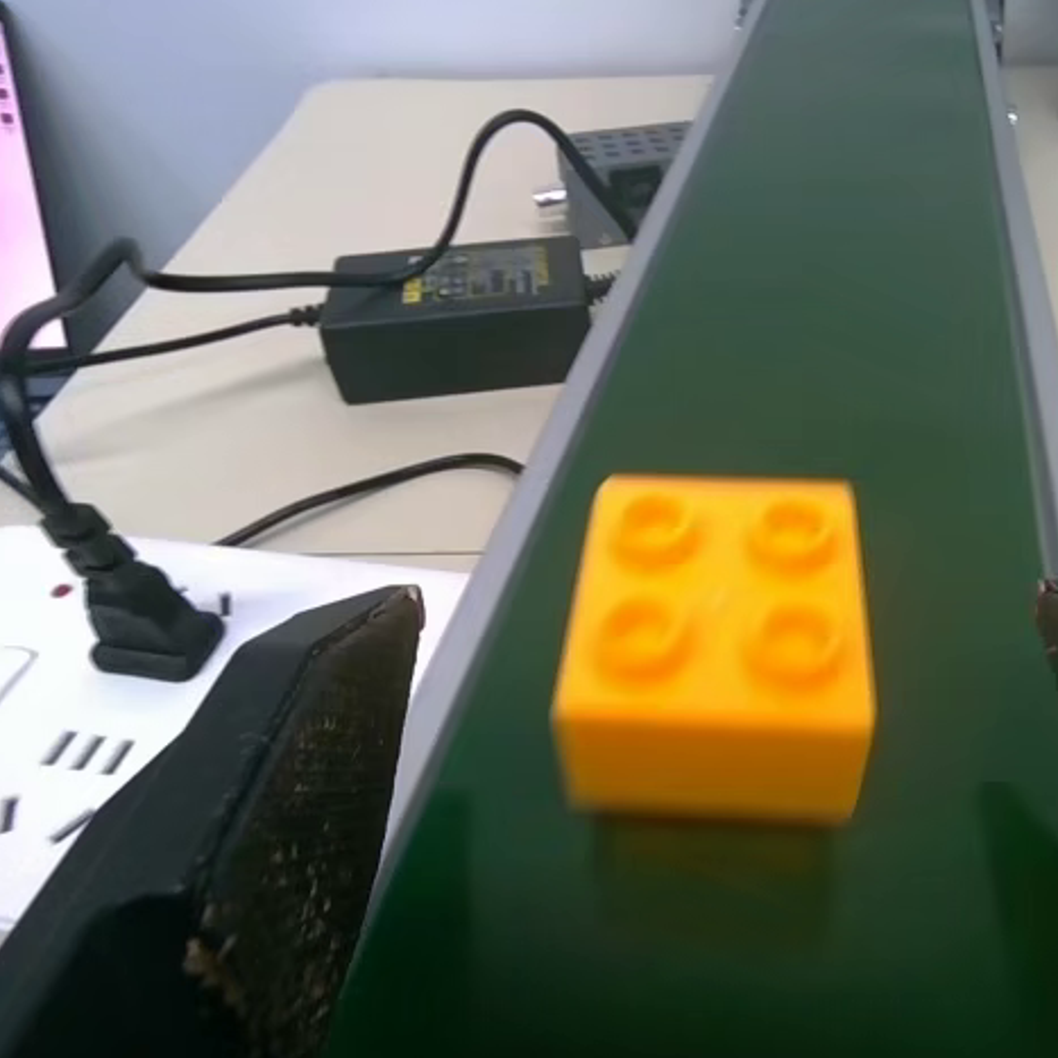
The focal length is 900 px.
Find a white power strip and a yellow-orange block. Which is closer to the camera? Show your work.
White power strip: pixel (26, 732), depth ≈ 18.7 cm
Yellow-orange block: pixel (714, 642), depth ≈ 9.8 cm
Comparison: 9.8 < 18.7
Closer to the camera: yellow-orange block
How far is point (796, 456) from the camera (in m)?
0.158
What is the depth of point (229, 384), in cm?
32.7
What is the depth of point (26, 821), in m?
0.173
